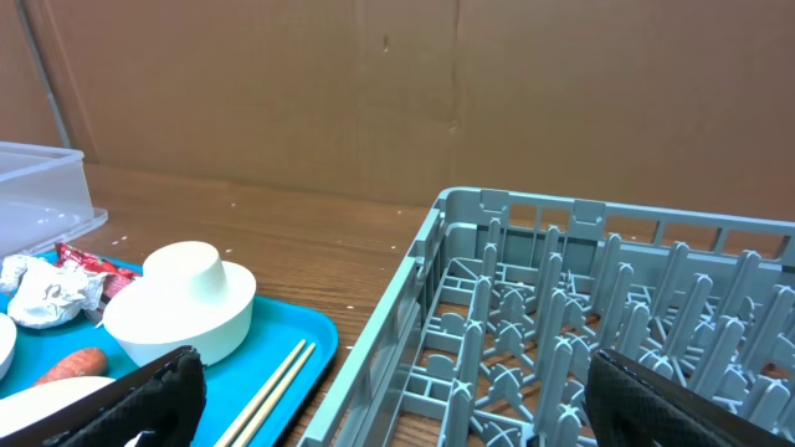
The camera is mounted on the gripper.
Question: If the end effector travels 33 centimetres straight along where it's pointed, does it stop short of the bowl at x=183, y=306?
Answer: No

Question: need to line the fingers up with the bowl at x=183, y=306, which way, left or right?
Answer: left

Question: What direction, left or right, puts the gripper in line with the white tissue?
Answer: left

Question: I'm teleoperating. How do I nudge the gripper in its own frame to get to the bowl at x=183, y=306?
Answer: 17.0 centimetres to the left, then 12.3 centimetres down, then 19.1 centimetres forward

